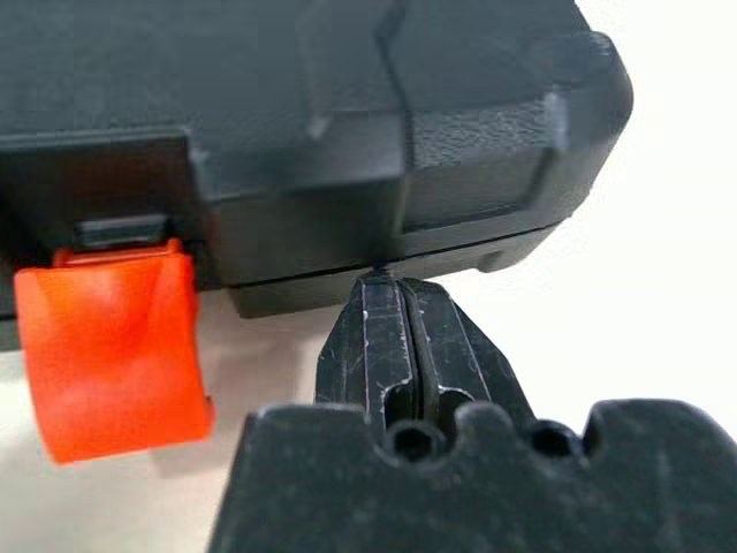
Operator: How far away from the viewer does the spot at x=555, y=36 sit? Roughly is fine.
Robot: 92mm
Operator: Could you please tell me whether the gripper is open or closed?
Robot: The gripper looks closed, with its fingers together.
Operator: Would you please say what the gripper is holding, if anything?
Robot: Nothing between its fingers
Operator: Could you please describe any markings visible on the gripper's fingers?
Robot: The dark fingers have light scratches and scuff marks on them.
